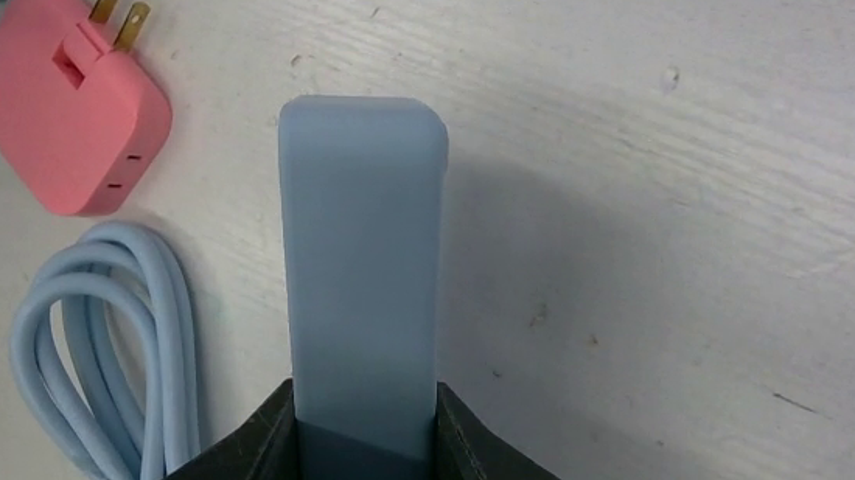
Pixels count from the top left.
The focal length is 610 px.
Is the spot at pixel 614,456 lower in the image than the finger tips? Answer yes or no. Yes
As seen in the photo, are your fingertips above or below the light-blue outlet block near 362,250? Below
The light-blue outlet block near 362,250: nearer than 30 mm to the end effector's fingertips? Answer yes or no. No
